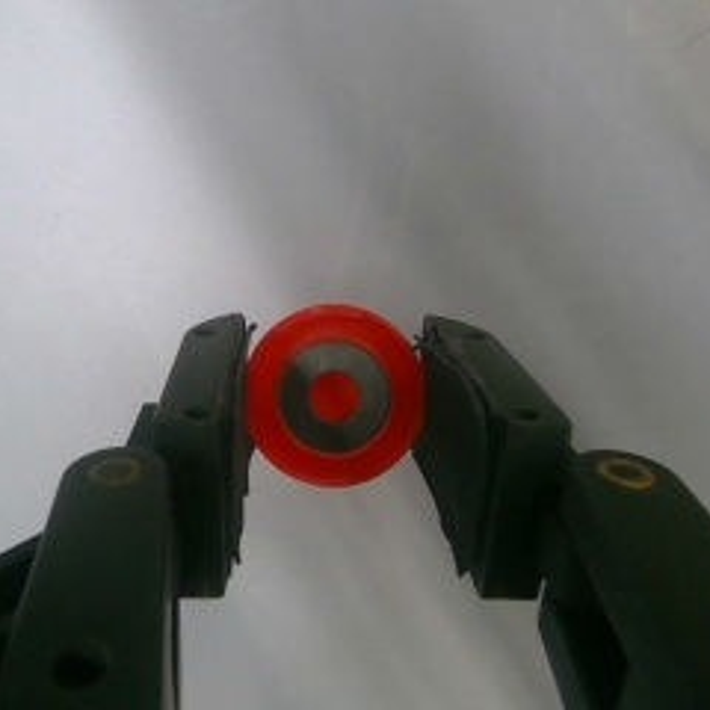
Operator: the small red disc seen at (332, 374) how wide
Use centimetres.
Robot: 2.5 centimetres
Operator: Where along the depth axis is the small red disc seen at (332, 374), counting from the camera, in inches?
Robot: 3.5 inches
